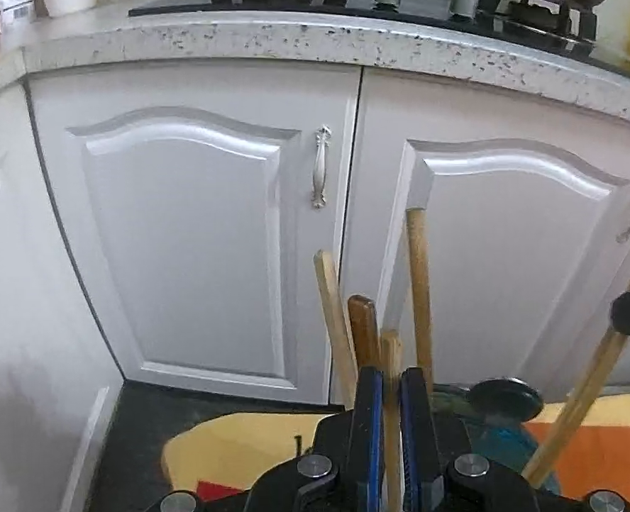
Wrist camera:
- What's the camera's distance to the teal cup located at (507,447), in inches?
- About 8.3 in.
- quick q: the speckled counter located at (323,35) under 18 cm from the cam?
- No.
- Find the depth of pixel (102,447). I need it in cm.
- About 75.5 cm.
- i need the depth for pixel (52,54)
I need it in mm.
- About 423 mm.
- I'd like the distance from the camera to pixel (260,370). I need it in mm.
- About 808 mm.
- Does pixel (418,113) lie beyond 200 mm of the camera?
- Yes.
